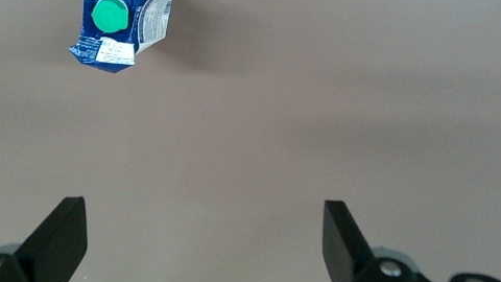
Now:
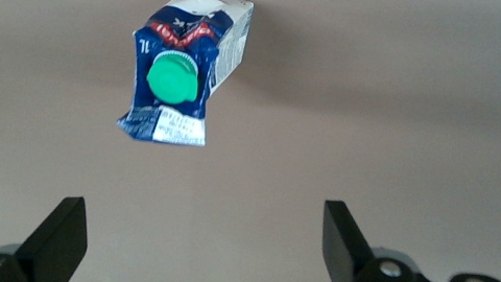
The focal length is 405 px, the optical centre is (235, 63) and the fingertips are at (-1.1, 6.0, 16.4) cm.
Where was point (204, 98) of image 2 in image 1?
[132, 31]
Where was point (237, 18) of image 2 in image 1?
out of view
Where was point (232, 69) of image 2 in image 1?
[157, 39]
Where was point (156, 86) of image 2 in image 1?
[98, 20]
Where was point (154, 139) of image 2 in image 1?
[97, 61]
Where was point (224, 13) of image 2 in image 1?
out of view
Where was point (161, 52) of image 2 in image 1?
out of view
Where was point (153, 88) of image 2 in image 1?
[96, 22]
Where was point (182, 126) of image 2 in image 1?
[117, 51]
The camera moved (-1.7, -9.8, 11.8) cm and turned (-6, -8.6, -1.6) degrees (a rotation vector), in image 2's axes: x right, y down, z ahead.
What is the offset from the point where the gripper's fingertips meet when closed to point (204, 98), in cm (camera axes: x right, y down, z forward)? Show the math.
Same point in image 1: (132, 31)
Lens distortion: small
With the camera's turn undone = (132, 31) rotated by (6, 8.6, 1.6) degrees = (195, -13)
Disparity in y = -13 - 98 = -111 px
Pixels from centre = -13 - 63 = -76 px
Depth = (focal length × move down - pixels from centre × move ahead) / disparity = (405 × (-9.8) - (-76) × 11.8) / (-111) = (-3969 - (-896.8)) / (-111) = -3072.2 / (-111) = 27.7 cm
Right of the camera = (x - centre x) × depth / focal length = (204 - 235) × 27.7 / 405 = -2.1 cm
Down from the camera = (y - centre y) × depth / focal length = (98 - 63) × 27.7 / 405 = 2.4 cm
From the fingertips = (right, down, depth) - fingertips = (-2.1, 2.4, 27.7) - (-1.1, 6.0, 16.4) = (-1.0, -3.6, 11.3) cm
Would the fingertips close on that exact spot? no
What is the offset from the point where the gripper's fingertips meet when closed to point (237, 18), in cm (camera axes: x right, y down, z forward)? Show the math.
Same point in image 1: out of view, so can't triangulate
Estimated depth ≈ 35.1 cm
Right of the camera = (x - centre x) × depth / focal length = (237 - 235) × 35.1 / 405 = 0.2 cm
Down from the camera = (y - centre y) × depth / focal length = (18 - 63) × 35.1 / 405 = -3.9 cm
From the fingertips = (right, down, depth) - fingertips = (0.2, -3.9, 35.1) - (-1.1, 6.0, 16.4) = (1.3, -9.9, 18.7) cm
Would the fingertips close on that exact spot? no
